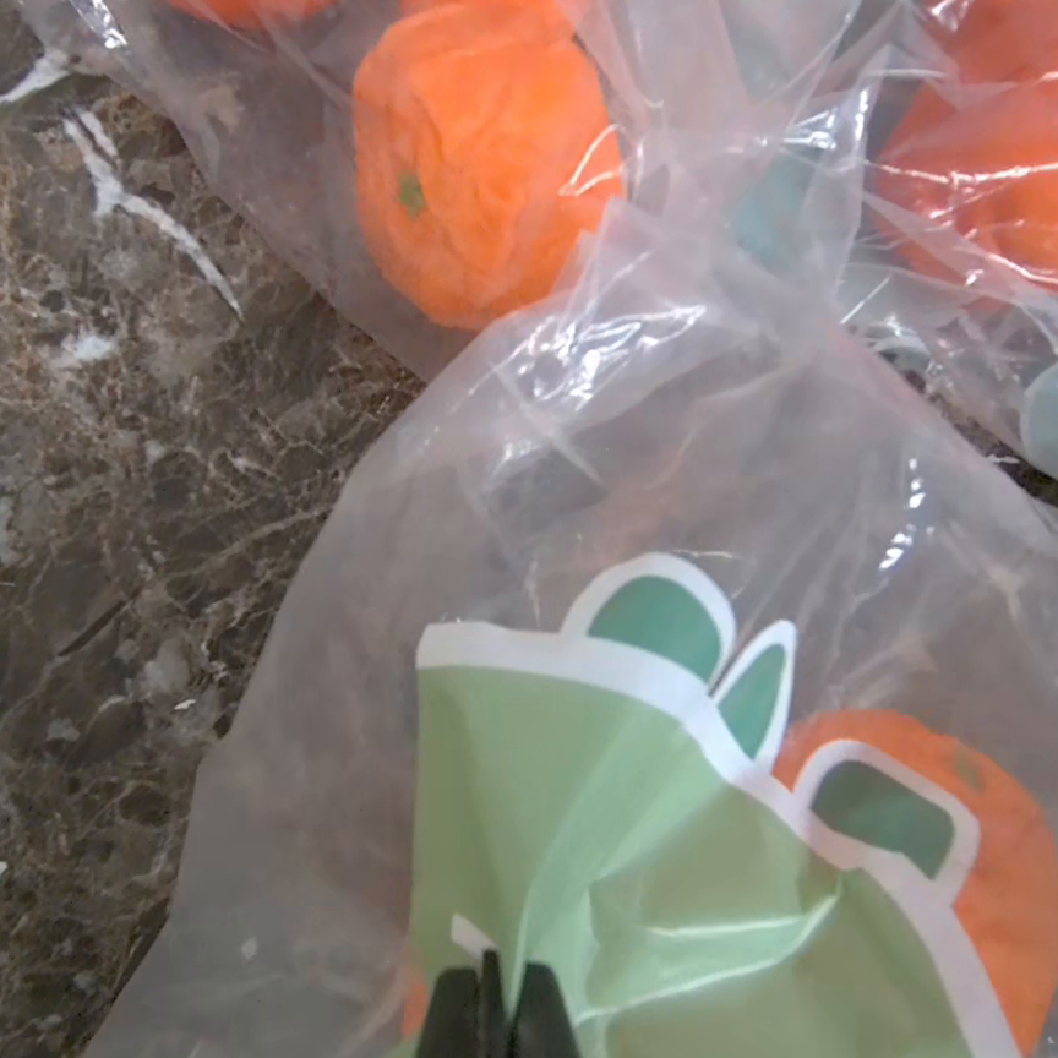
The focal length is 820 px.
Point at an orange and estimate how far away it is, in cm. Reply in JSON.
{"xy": [490, 163], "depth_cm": 17.2}
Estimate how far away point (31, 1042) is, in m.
0.168
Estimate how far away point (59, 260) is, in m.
0.214
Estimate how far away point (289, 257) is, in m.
0.224
